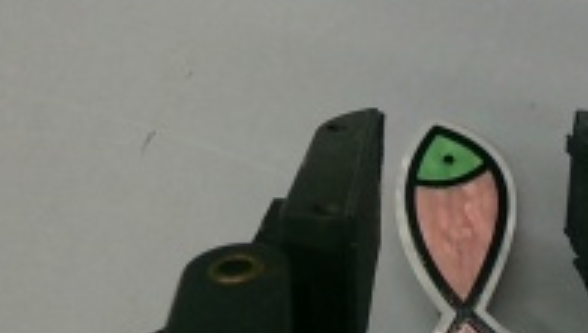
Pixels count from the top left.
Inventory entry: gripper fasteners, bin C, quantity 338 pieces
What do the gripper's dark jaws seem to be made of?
Black plastic
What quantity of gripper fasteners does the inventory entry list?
338 pieces
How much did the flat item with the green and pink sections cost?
The photo doesn't show its price, so I can't tell.
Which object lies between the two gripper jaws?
The fish-shaped cutout
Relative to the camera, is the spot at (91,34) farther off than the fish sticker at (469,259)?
yes
